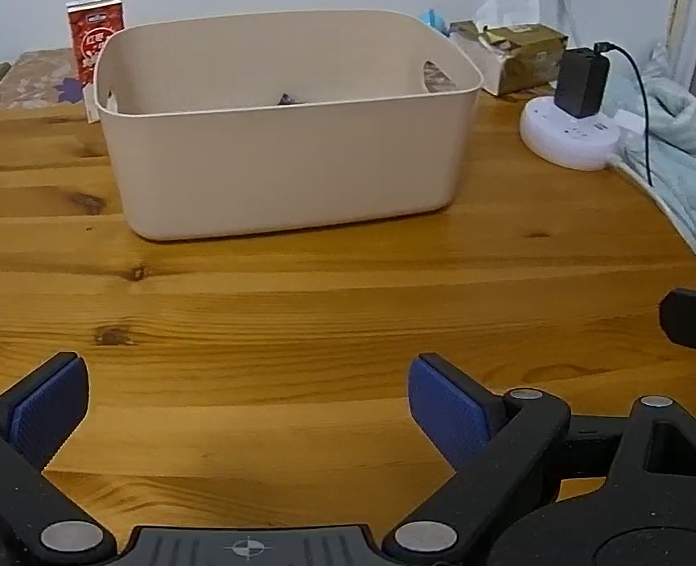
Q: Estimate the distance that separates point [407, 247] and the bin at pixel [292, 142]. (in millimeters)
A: Roughly 130 mm.
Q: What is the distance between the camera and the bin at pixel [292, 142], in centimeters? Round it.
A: Roughly 39 cm.
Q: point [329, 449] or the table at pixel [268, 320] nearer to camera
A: Point [329, 449].
